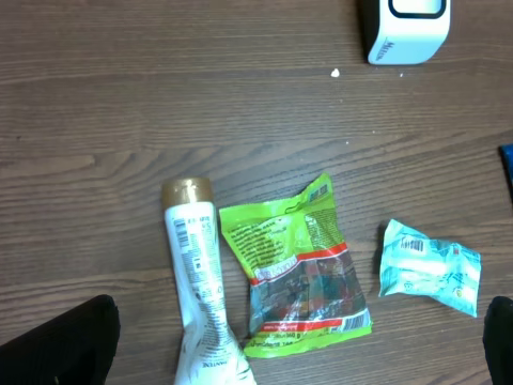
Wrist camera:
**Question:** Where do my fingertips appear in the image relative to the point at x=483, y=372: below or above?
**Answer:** above

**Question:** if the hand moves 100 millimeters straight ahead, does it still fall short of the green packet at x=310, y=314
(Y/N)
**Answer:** Y

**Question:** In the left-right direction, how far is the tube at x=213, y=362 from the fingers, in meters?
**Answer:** left: 0.071 meters

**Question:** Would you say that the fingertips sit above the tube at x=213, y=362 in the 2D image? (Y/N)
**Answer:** Y

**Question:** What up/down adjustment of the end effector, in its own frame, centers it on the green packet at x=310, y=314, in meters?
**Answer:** down: 0.187 meters

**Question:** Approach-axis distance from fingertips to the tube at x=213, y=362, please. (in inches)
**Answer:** 5.3 inches

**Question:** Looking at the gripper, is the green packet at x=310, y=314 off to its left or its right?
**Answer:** right

